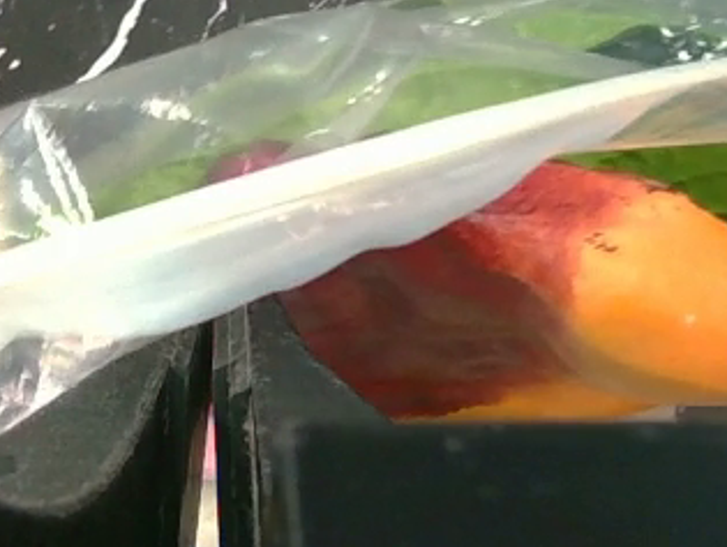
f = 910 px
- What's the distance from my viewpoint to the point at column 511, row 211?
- 151 mm
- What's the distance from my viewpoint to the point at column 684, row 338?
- 143 mm
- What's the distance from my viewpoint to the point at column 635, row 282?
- 143 mm
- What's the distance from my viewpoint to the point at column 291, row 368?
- 102 mm
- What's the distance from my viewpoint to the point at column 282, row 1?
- 294 mm
